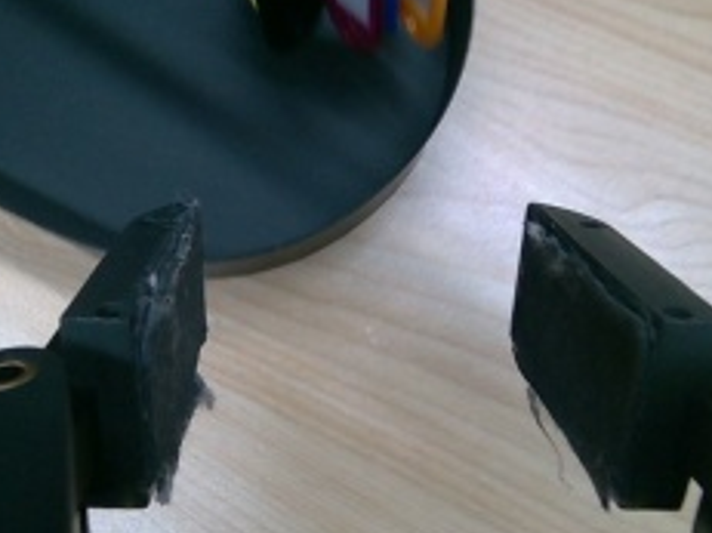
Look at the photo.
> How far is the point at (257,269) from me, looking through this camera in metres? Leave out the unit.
0.188
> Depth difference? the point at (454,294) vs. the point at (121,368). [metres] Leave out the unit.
0.126
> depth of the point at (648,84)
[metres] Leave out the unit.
0.214
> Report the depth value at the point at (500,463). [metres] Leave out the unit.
0.191
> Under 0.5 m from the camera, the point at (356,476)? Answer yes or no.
Yes
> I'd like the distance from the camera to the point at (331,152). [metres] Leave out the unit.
0.199
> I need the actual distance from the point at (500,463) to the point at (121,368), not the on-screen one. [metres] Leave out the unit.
0.142
